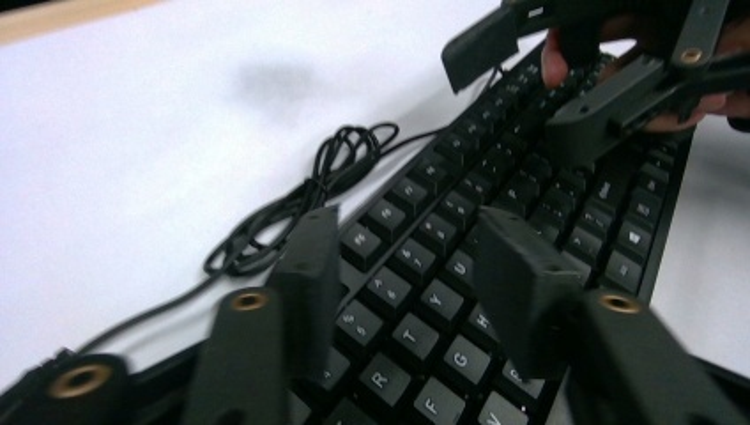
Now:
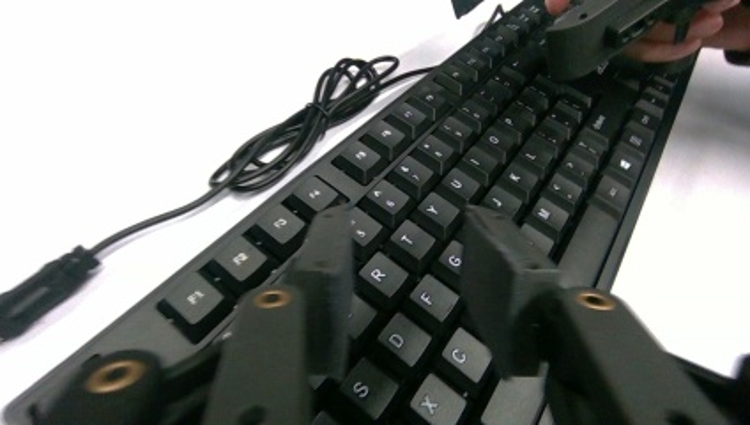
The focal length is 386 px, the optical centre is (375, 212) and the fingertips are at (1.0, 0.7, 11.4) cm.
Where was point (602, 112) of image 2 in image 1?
[607, 179]
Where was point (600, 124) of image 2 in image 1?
[606, 193]
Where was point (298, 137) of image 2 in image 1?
[297, 213]
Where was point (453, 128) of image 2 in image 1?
[455, 204]
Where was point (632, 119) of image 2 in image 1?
[638, 185]
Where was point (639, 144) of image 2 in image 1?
[647, 213]
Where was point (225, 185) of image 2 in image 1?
[222, 271]
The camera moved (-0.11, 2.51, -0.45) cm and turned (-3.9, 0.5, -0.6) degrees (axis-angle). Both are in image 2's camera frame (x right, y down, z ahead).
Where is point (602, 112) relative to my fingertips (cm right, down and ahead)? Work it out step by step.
Match in image 1: (607, 179)
Lens distortion: small
Without the rotation = (607, 179) rotated by (3.9, -0.5, 0.6) degrees = (605, 155)
Shift in y = 155 − 112 = 43 px
Pixels from centre = 155 − 212 = -57 px
Depth = (focal length × move down − pixels from centre × move ahead) ÷ shift = (386 × 2.51 − (-57) × (-0.45)) ÷ 43 = (968.86 − 25.65) ÷ 43 = 943.21 ÷ 43 = 21.9 cm
Right of the camera = (x − centre x) × depth ÷ focal length = (602 − 375) × 21.9 ÷ 386 = 12.9 cm
Down from the camera = (y − centre y) × depth ÷ focal length = (112 − 212) × 21.9 ÷ 386 = -5.7 cm
Offset = (right, down, depth) − fingertips = (12.9, -5.7, 21.9) − (1.0, 0.7, 11.4) = (11.9, -6.4, 10.5) cm
Between the fingers? no
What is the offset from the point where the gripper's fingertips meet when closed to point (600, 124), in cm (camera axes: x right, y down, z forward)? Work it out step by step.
Match in image 1: (606, 193)
Lens distortion: small
Without the rotation = (606, 193) rotated by (3.9, -0.5, 0.6) degrees = (603, 169)
Shift in y = 169 − 124 = 45 px
Pixels from centre = 169 − 212 = -43 px
Depth = (focal length × move down − pixels from centre × move ahead) ÷ shift = (386 × 2.51 − (-43) × (-0.45)) ÷ 45 = (968.86 − 19.35) ÷ 45 = 949.51 ÷ 45 = 21.1 cm
Right of the camera ≈ 12.5 cm
Down from the camera ≈ -4.9 cm
Offset = (right, down, depth) − fingertips = (12.5, -4.9, 21.1) − (1.0, 0.7, 11.4) = (11.5, -5.6, 9.7) cm
Between the fingers? no
